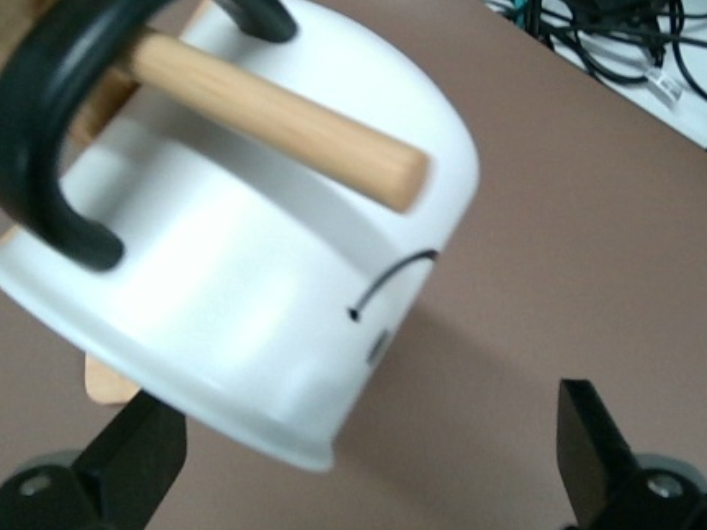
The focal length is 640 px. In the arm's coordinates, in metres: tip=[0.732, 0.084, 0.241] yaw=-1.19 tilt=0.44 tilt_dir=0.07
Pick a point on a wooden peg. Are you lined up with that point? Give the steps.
Wooden peg: pixel (283, 118)
Going straight down, the gripper lands at: (344, 400)
Offset right in the picture ≈ -0.018 m
Offset up in the picture ≈ 0.043 m
Picture right, in the arm's axes = (cos(yaw), sin(yaw)) = (cos(-1.19), sin(-1.19)) = (0.372, -0.928)
Picture up, in the arm's axes = (-sin(yaw), cos(yaw)) = (0.928, 0.372)
Move = offset right · picture right + offset up · picture up = -0.018 · (0.372, -0.928) + 0.043 · (0.928, 0.372) = (0.033, 0.033) m
Target = tip + move = (0.732, 0.084) + (0.033, 0.033) = (0.765, 0.117) m
Distance to move = √(0.033² + 0.033²) = 0.047 m
Lined up (within 0.02 m)? 0.047 ≥ 0.02, so no
